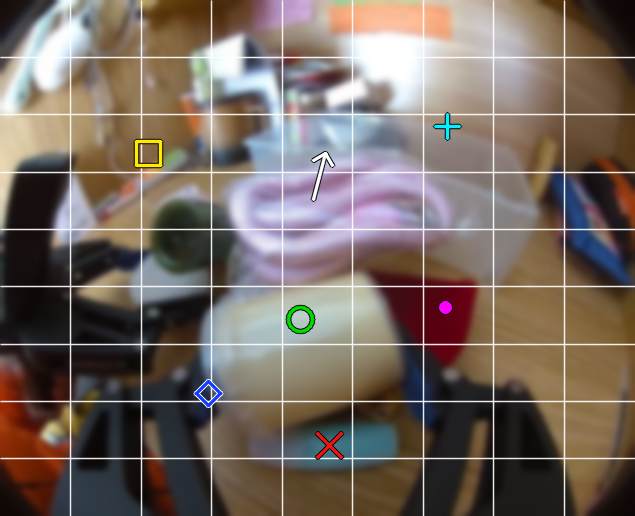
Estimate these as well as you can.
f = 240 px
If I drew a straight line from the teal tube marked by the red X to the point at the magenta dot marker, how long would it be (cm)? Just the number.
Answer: 11.2
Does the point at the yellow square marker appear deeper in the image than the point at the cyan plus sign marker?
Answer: yes
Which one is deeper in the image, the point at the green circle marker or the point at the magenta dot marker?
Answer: point at the magenta dot marker
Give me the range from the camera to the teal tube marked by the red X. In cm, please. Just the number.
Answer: 9.0
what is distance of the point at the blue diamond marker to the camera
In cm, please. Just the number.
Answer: 7.0
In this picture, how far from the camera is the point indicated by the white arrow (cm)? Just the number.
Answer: 17.1
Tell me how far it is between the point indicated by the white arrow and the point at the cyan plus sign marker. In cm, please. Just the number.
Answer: 28.0
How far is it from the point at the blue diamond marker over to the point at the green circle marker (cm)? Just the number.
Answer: 4.3
